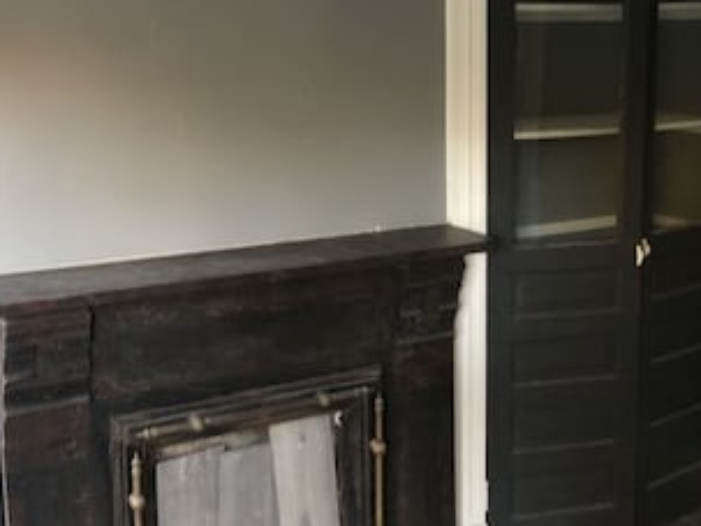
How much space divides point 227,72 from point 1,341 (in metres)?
0.77

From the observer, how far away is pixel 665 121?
3.42 m

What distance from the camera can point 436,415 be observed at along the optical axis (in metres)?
3.06

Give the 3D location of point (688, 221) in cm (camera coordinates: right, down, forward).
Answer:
(102, -13, 353)

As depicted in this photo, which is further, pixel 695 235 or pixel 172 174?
pixel 695 235

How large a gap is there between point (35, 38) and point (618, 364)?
1816mm

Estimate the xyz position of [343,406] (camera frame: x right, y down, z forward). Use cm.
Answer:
(-1, 34, 289)

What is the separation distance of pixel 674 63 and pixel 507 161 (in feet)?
2.18

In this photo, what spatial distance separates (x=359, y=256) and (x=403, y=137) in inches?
15.4

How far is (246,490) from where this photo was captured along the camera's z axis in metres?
2.80

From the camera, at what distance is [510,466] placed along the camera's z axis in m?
3.33

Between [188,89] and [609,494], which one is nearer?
[188,89]

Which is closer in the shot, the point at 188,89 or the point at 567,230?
the point at 188,89

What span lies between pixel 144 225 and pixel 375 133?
2.03 feet

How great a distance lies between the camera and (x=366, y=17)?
9.46 feet

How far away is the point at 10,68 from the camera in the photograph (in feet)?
8.21

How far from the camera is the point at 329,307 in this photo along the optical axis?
2823 mm

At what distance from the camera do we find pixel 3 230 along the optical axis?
2.55m

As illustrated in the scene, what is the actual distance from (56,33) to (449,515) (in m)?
1.53

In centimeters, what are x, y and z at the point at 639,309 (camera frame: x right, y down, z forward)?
(83, 13, 338)

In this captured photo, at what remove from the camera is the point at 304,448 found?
9.35ft
